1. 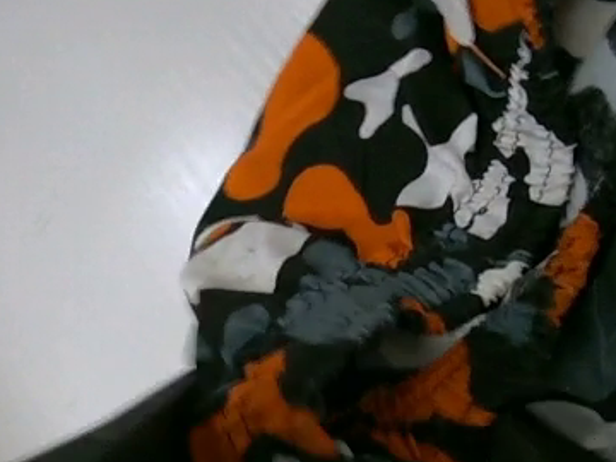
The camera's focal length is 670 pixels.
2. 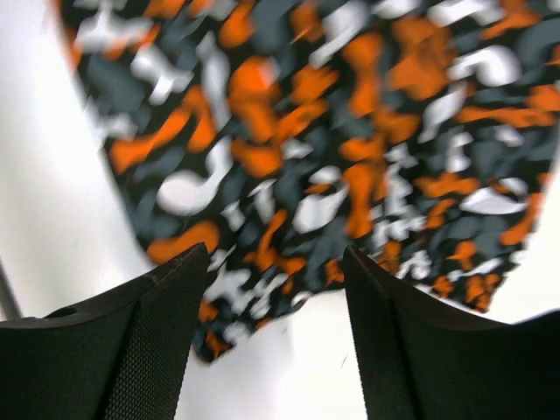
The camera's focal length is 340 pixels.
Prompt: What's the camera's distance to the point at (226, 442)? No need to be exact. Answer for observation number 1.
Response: roughly 122 millimeters

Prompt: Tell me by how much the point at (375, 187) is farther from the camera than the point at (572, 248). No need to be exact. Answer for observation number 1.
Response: roughly 54 millimeters

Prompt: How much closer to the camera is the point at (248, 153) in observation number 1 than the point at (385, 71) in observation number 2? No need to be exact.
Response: 78 millimeters

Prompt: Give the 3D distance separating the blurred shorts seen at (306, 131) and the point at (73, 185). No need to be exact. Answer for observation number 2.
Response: roughly 183 millimeters

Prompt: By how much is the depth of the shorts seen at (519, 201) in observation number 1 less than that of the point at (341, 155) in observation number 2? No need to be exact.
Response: 120 millimeters

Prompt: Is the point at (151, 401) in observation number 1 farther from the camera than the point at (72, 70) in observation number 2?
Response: nope

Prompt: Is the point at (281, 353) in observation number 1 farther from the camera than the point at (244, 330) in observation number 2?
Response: nope

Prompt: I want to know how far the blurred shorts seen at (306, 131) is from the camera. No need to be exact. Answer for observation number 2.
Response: roughly 272 millimeters

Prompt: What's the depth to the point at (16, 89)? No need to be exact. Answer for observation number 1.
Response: roughly 252 millimeters

